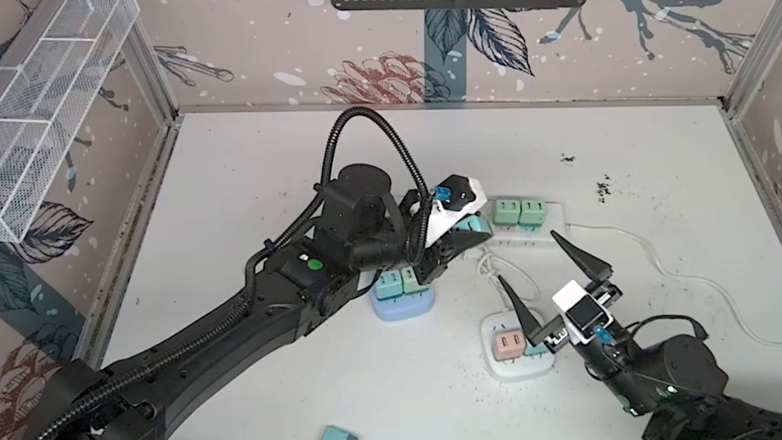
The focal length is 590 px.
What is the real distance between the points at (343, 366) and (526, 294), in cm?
31.0
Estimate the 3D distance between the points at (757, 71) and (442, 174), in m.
0.868
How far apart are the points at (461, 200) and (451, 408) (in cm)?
38.8
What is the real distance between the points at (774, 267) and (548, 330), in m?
0.576
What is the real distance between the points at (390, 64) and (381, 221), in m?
0.622
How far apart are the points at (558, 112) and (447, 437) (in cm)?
69.6
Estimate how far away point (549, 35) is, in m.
1.163
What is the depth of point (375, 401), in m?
0.864
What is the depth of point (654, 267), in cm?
97.6
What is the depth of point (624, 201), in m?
1.081
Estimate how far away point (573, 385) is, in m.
0.873
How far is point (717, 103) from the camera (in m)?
1.258
